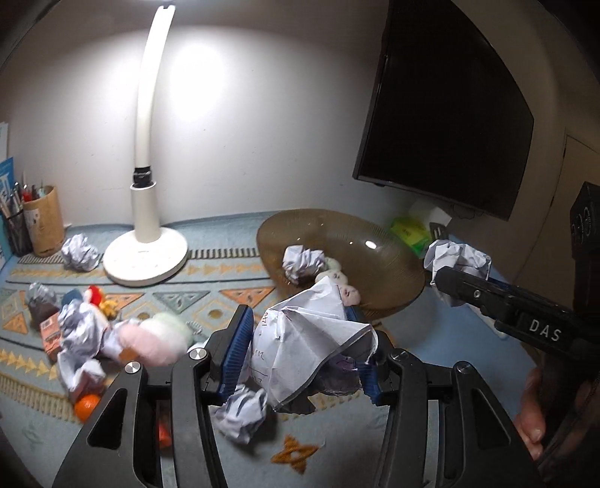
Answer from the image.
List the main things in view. Crumpled paper, bowl, white lamp, dark screen, soft toys, pen holders, grippers
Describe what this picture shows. A black gripper holds a crumpled sheet of paper over a patterned tablecloth, with a bowl, a lit white lamp, soft toys, more crumpled paper and a dark screen around it, while a second gripper device at the right holds another paper ball.
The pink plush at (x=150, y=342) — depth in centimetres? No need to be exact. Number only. 14
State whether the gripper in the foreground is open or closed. Partly closed, around crumpled paper
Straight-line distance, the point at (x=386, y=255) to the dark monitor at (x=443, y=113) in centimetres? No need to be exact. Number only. 33
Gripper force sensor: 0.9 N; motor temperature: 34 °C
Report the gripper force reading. The gripper force reading is 0.9 N.
